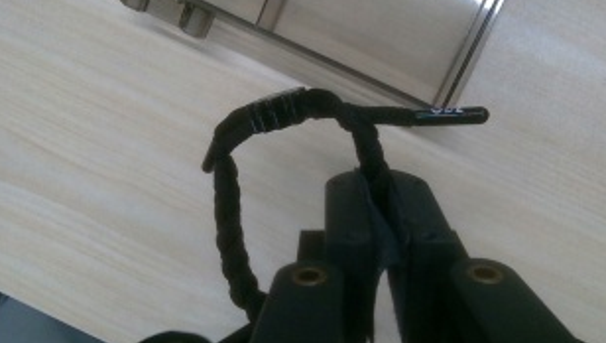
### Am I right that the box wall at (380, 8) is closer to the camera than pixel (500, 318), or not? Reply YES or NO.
NO

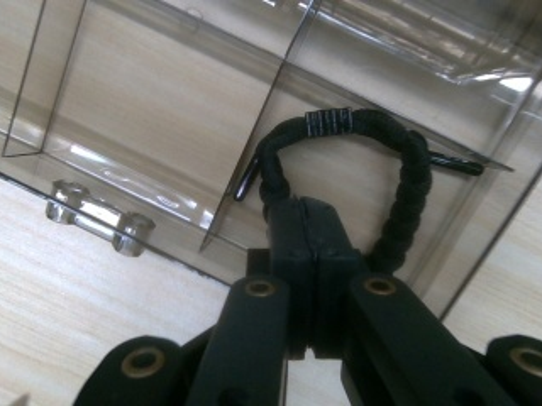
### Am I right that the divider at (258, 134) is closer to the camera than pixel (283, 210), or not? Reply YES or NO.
NO

